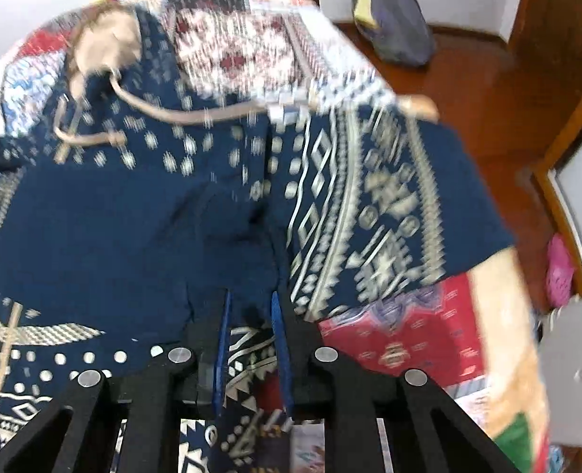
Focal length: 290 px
please estimate depth for the bag at (394, 27)
Report lengths in centimetres. Just the number.
=> 91.6
What is the distance between the camera and the spot at (1, 151) in centimetres? Just the number.
=> 22.4
Where along the depth axis is the spot at (218, 224), counting from the camera in centimetres? Just the number.
=> 18.0
If I drew a straight line from the patchwork bedspread at (257, 37) to the spot at (286, 453), how long would it be in centimetres? Just the number.
=> 46.4
Is the patchwork bedspread at (257, 37) at less than 70 centimetres from the camera? Answer yes or no.
=> yes
Not the pixel distance, the real one: how far is the bag at (394, 27) from the spot at (218, 224) in centimetres? Just the number.
=> 121.8
How far is the spot at (286, 453) from me, looking through this camera in centimetres? Just the number.
=> 12.4
